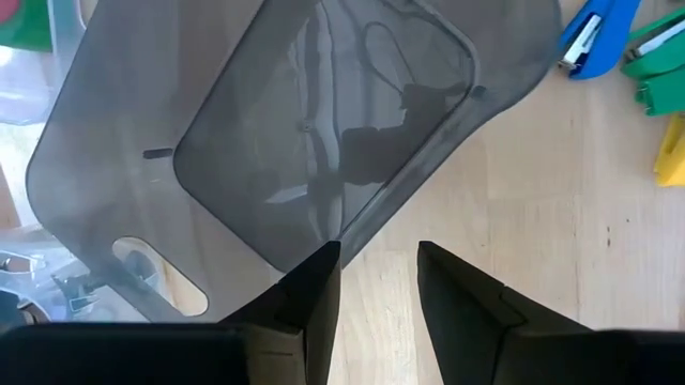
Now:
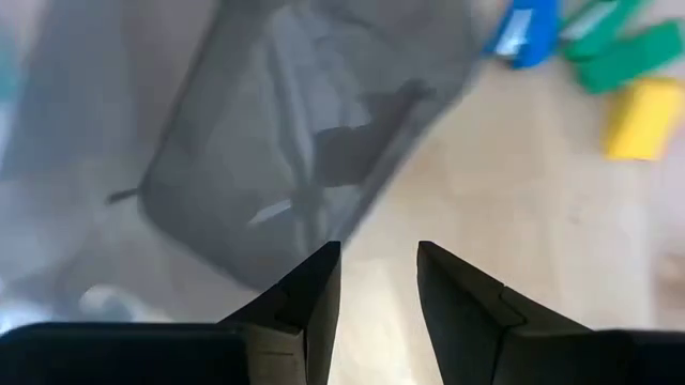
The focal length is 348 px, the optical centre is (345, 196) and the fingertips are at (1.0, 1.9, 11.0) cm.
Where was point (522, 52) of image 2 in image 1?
[581, 62]
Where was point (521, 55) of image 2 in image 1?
[579, 64]
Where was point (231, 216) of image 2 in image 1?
[251, 193]
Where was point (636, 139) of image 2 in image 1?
out of view
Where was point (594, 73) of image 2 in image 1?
[655, 93]
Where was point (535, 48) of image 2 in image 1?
[599, 59]
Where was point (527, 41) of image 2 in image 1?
[586, 49]
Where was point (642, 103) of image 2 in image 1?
out of view
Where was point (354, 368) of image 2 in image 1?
[365, 365]
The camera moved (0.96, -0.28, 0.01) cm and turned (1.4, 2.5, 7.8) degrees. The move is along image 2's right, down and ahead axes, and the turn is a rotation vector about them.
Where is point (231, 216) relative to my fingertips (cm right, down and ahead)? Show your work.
Same point in image 1: (251, 193)
Lens distortion: small, but the shift is too small to rely on once the turn is undone
Estimated depth ≈ 22.0 cm
Right of the camera = (x - centre x) · depth / focal length = (231 - 345) · 22.0 / 348 = -7.2 cm
Down from the camera = (y - centre y) · depth / focal length = (216 - 196) · 22.0 / 348 = 1.3 cm
From the fingertips = (right, down, depth) - fingertips = (-7.2, 1.3, 22.0) - (1.0, 1.9, 11.0) = (-8.2, -0.6, 11.0) cm
Is that point where the fingertips would close? no
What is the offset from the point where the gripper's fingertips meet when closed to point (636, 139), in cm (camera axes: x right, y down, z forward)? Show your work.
Same point in image 1: out of view, so can't triangulate
Estimated depth ≈ 16.2 cm
Right of the camera ≈ 13.7 cm
Down from the camera ≈ -2.7 cm
From the fingertips = (right, down, depth) - fingertips = (13.7, -2.7, 16.2) - (1.0, 1.9, 11.0) = (12.7, -4.6, 5.2) cm
Is that point where the fingertips would close? no
